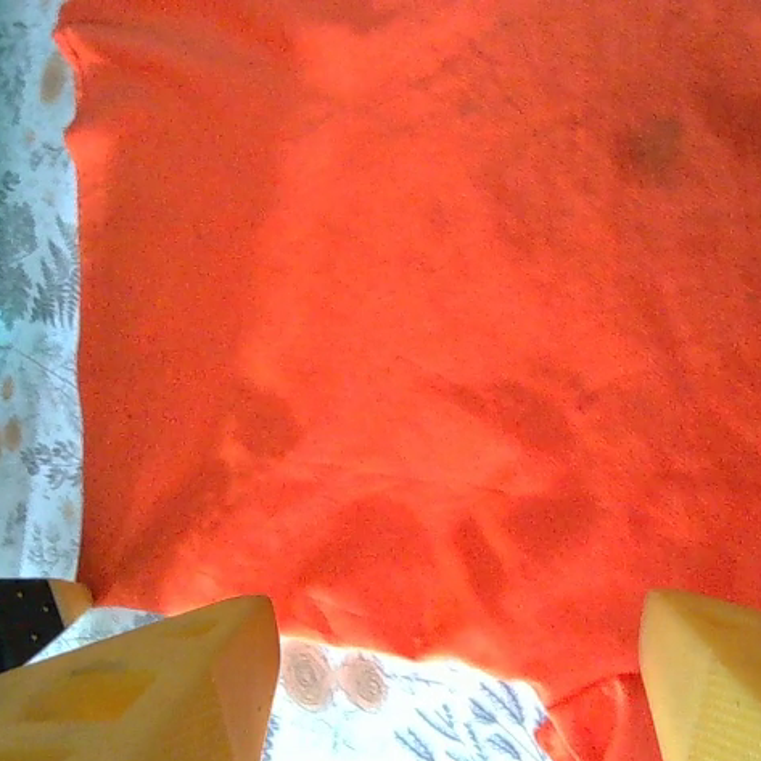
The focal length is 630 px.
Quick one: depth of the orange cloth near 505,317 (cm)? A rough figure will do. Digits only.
27
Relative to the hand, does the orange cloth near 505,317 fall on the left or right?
right
